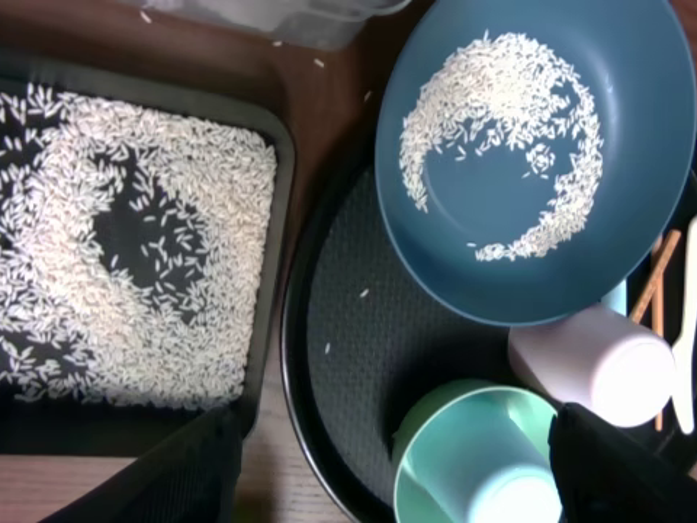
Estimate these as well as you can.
- What's the camera depth reading for the spot at (39, 230)?
1: 26.7 cm 2: 55.5 cm 3: 18.5 cm 4: 38.5 cm
- 1: 26.7 cm
- How much distance separates the camera from the spot at (157, 392)?
1: 18.9 cm 2: 28.7 cm
- 2: 28.7 cm
- The spot at (199, 260): less than 60 cm from camera?
1: No 2: Yes
- 2: Yes
- Report the depth value at the spot at (488, 420).
1: 40.9 cm 2: 18.1 cm 3: 27.2 cm
- 3: 27.2 cm
- More than 60 cm between the camera and the spot at (315, 440)?
1: Yes 2: No
- 2: No
- Where along the depth axis is the spot at (279, 484), counting from the camera?
1: 9.9 cm 2: 21.1 cm 3: 30.8 cm 4: 14.4 cm
- 3: 30.8 cm
- In this picture, how far from the camera is the spot at (103, 343)?
1: 49.0 cm 2: 27.8 cm 3: 15.8 cm
- 2: 27.8 cm
- What is the distance between the spot at (199, 260) and the spot at (315, 440), measured point to point?
1: 51.6 cm 2: 12.7 cm 3: 25.6 cm
- 2: 12.7 cm
